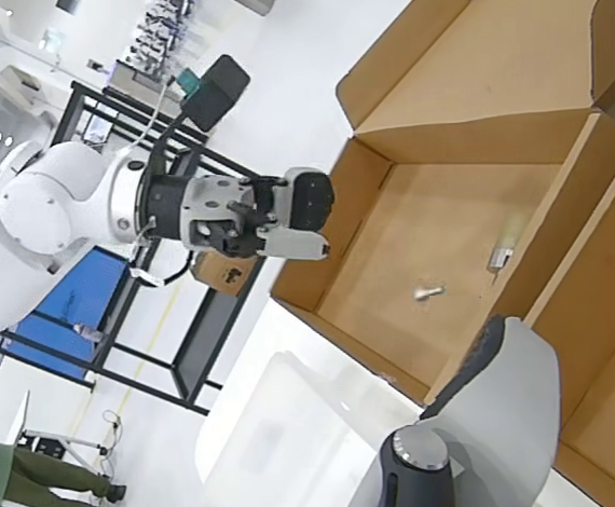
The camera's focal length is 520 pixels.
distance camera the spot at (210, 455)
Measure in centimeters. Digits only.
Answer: 74.7
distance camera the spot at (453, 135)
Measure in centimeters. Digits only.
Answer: 50.2
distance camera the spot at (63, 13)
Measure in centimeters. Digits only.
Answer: 510.1
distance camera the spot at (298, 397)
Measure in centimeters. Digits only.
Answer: 62.4
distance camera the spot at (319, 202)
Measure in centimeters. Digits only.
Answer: 41.5
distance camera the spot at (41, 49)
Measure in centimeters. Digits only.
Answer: 516.0
